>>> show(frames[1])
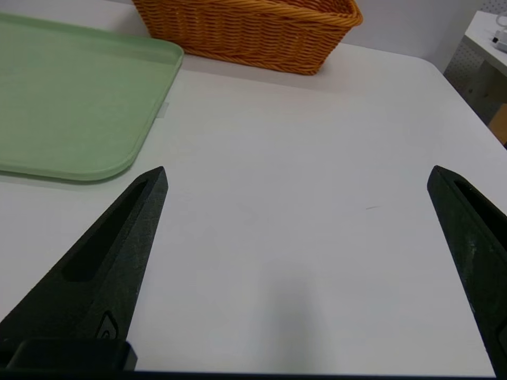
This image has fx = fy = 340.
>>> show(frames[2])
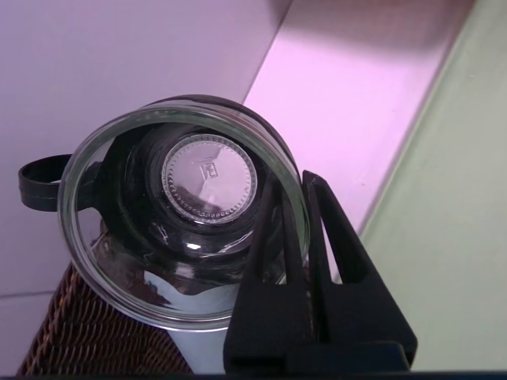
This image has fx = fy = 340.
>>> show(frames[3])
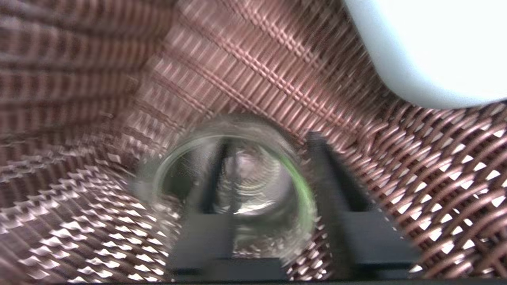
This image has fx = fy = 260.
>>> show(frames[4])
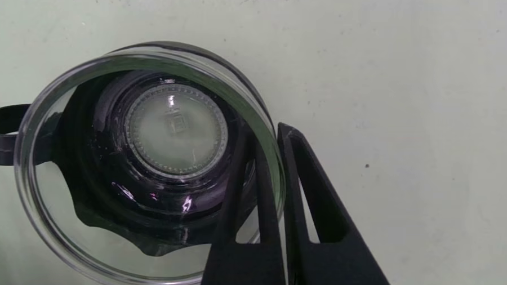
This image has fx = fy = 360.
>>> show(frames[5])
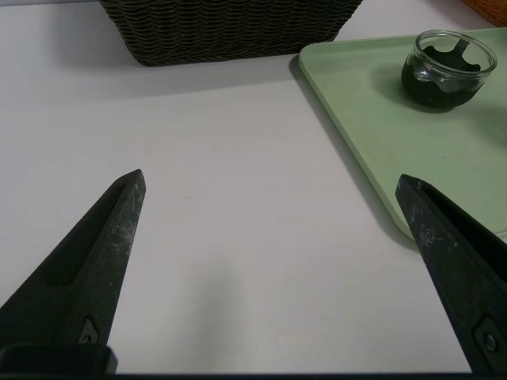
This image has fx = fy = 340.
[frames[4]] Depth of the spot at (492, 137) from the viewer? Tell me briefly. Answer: 14.2 cm, roughly.
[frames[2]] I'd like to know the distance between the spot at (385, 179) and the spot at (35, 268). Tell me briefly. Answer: 26.5 cm
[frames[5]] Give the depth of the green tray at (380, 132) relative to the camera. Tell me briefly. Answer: Roughly 32.6 cm from the viewpoint.
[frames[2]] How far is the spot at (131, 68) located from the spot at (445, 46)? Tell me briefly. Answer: I'd say 24.3 cm.
